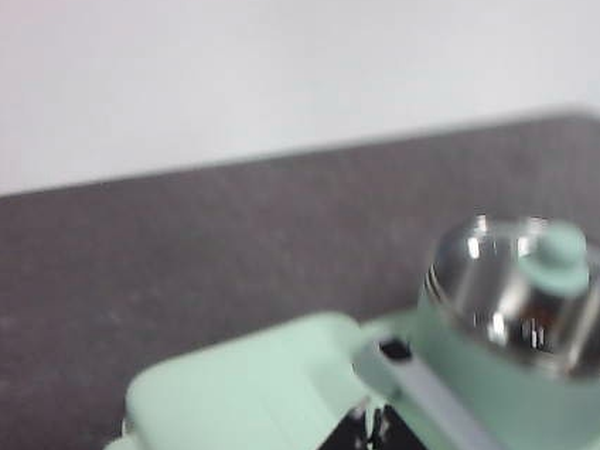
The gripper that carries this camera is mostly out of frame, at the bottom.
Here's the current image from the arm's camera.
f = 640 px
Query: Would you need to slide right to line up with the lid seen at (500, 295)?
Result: Yep.
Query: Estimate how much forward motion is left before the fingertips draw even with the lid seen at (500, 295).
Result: 345 millimeters.
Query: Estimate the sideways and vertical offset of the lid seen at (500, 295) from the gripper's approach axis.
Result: Right by 96 millimeters, down by 115 millimeters.
